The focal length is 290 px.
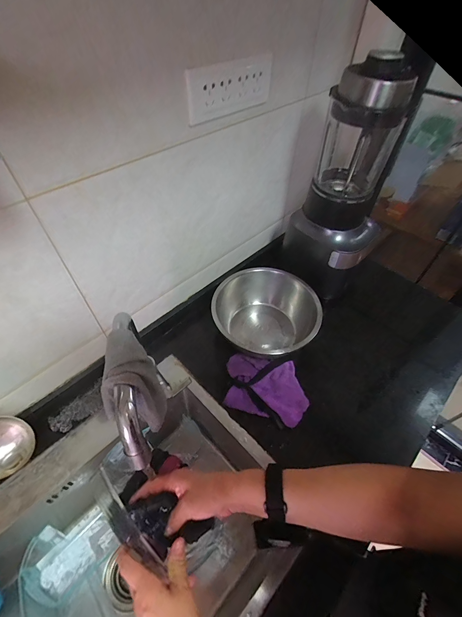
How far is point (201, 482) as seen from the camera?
37.9 cm

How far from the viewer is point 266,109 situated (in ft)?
1.887

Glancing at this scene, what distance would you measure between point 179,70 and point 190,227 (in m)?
0.262

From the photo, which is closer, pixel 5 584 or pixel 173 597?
pixel 173 597

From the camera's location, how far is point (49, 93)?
328 mm

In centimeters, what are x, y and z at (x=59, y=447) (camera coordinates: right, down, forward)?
(-33.7, 27.3, 56.7)

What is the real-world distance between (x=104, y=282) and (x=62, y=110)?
264mm

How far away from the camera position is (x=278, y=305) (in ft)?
2.596

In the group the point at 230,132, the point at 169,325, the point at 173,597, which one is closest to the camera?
the point at 173,597

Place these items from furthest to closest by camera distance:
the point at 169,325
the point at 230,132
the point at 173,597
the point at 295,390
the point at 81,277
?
the point at 169,325 → the point at 295,390 → the point at 230,132 → the point at 81,277 → the point at 173,597

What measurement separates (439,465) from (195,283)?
1.366m

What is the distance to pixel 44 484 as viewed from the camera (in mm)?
532

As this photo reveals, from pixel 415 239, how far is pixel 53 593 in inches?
54.91

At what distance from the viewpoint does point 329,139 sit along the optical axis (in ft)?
1.957

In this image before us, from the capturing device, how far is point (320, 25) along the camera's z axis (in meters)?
0.561

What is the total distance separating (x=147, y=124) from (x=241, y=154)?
0.233 meters

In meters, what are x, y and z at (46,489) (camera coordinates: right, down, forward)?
(-0.340, 0.334, 0.534)

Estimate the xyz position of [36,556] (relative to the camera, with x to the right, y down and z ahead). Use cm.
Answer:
(-38.1, 48.5, 56.6)

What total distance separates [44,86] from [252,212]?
505 mm

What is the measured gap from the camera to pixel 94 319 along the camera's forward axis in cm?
56.3

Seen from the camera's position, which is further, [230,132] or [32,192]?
[230,132]

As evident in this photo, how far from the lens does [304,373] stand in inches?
27.53
